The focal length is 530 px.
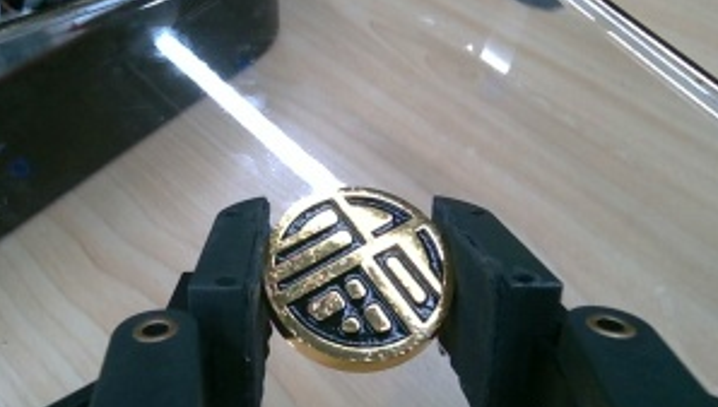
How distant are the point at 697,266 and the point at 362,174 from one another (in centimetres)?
13.6

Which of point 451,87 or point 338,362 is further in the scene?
point 451,87

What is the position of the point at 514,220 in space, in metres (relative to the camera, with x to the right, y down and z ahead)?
(0.063, 0.007, 0.223)

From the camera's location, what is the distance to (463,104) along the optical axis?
25.9cm

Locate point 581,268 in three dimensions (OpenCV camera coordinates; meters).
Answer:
(0.086, 0.025, 0.213)

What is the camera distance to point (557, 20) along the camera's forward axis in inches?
11.93

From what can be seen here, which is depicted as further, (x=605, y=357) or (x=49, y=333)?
(x=49, y=333)

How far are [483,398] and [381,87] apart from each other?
7.92 inches

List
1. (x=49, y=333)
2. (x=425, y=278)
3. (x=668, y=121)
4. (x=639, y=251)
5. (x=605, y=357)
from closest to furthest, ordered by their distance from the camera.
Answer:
(x=605, y=357) → (x=425, y=278) → (x=49, y=333) → (x=639, y=251) → (x=668, y=121)

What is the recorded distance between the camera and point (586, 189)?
236mm

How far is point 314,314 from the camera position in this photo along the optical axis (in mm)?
85

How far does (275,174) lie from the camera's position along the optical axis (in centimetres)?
22.5

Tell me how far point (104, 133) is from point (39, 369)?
0.095 meters

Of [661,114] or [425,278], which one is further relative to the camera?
[661,114]

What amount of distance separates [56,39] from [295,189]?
10.6 cm

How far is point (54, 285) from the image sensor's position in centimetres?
18.6

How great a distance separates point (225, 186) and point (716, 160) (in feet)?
0.721

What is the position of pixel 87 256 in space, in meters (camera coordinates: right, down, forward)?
(-0.106, 0.021, 0.195)

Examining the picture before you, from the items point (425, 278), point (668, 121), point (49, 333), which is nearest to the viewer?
point (425, 278)

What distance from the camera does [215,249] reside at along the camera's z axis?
8.2 cm

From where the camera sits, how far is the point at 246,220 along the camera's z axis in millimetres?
94

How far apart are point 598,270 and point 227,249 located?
0.570 ft

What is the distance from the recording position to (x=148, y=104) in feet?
0.721
